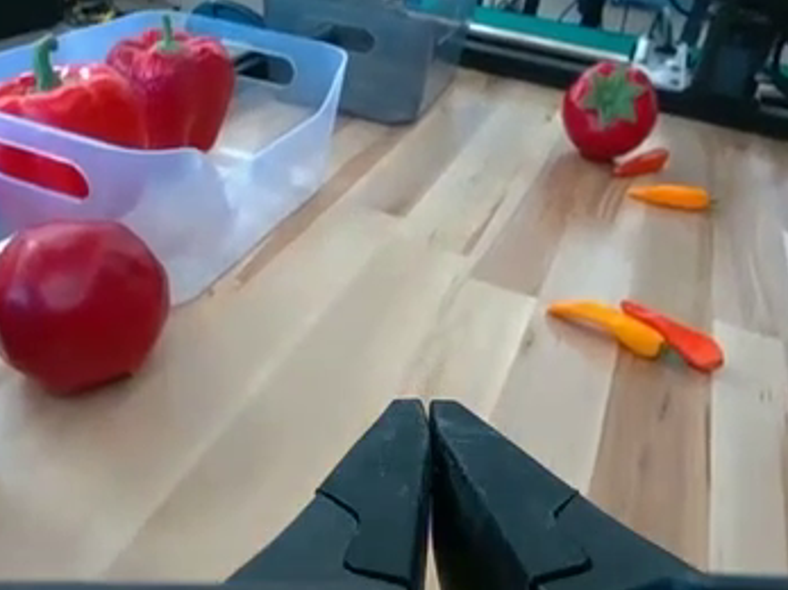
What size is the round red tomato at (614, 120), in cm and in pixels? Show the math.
True size: about 6.6 cm
Endpoints: (588, 68), (630, 151)
Size in pixels = sqrt((630 - 588)^2 + (151 - 68)^2) = 93 px
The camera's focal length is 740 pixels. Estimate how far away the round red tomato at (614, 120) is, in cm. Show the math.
Distance from the camera = focal length * true size / size in pixels = 740 * 6.6 / 93 = 52.5 cm
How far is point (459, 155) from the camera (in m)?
0.53
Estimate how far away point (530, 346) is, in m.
0.34
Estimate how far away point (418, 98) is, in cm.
54.9
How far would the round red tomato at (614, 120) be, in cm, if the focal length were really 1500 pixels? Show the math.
Distance from the camera = focal length * true size / size in pixels = 1500 * 6.6 / 93 = 106.5 cm
